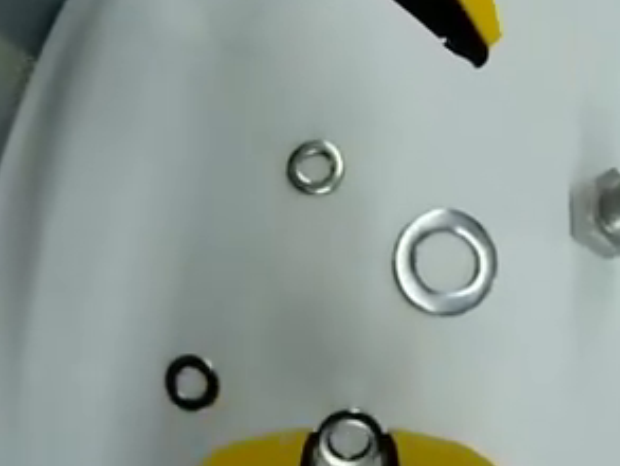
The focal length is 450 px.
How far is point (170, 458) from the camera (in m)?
0.134
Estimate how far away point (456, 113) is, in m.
0.157
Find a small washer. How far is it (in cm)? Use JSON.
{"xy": [443, 219], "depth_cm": 14.9}
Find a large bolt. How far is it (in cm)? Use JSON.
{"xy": [616, 208], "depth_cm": 12.7}
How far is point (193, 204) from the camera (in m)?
0.151
